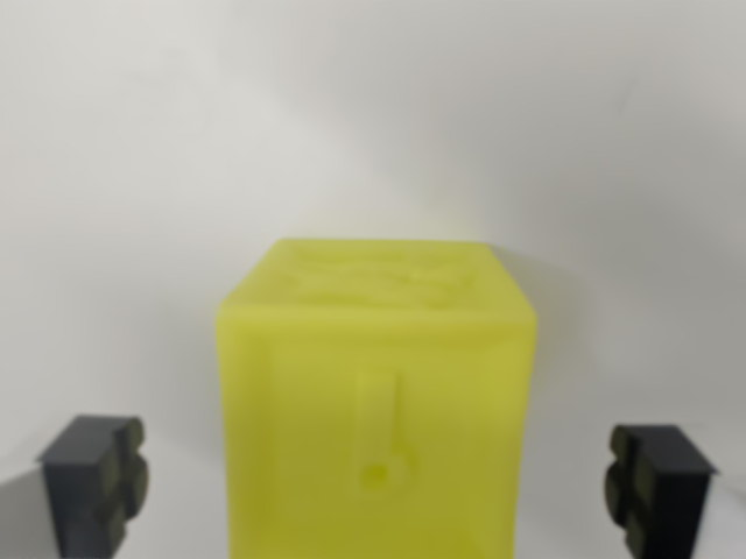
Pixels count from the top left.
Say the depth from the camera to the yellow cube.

106 mm.

